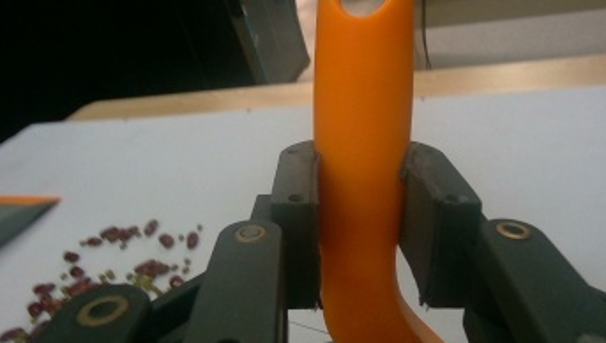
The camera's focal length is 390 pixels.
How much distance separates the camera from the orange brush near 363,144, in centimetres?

8.5 cm

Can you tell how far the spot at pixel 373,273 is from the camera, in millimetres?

92 mm

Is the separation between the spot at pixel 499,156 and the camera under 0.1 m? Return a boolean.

False

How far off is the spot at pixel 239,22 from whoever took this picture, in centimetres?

153.3 cm

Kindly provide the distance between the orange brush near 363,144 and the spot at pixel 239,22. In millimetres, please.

1580 mm

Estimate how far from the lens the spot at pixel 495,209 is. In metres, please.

0.243 m

